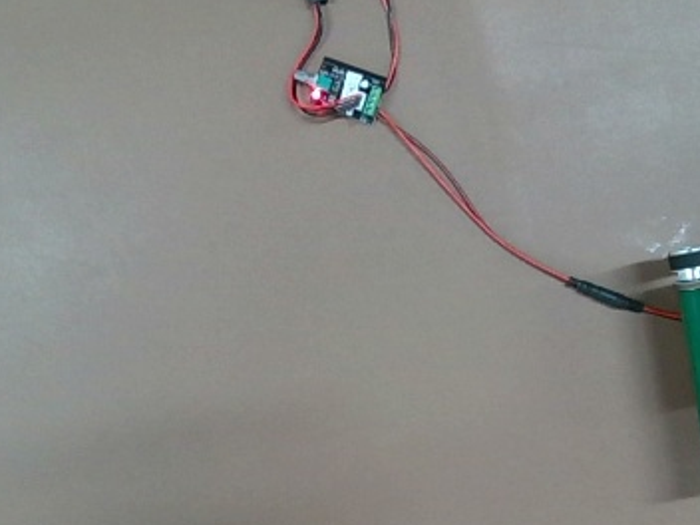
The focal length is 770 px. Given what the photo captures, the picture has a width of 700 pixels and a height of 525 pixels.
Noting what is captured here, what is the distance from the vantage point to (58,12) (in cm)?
60.0

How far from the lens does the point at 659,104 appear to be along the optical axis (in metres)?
0.57

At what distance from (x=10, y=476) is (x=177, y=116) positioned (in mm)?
316

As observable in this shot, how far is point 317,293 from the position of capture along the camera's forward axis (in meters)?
0.59

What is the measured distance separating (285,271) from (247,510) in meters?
0.19

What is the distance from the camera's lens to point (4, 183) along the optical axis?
610 millimetres

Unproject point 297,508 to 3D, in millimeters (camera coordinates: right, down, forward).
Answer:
(-42, 196, 602)

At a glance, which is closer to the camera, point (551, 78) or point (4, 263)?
point (551, 78)

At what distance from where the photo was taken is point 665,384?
57.4 centimetres

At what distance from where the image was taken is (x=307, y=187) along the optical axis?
0.59 m

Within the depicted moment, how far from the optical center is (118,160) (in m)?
0.60

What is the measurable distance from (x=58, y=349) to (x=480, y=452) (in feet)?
1.11

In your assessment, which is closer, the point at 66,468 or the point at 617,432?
the point at 617,432

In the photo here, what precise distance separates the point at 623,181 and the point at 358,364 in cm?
24.2

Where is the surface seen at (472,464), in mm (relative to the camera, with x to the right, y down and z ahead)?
(96, 159, 589)

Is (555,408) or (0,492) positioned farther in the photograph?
(0,492)

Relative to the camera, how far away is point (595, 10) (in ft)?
1.86

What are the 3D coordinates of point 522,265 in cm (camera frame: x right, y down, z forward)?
(13.0, 0.3, 58.0)

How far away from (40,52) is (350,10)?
0.765 feet

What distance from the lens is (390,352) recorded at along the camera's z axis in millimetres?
591

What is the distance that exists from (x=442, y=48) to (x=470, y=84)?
0.03 metres
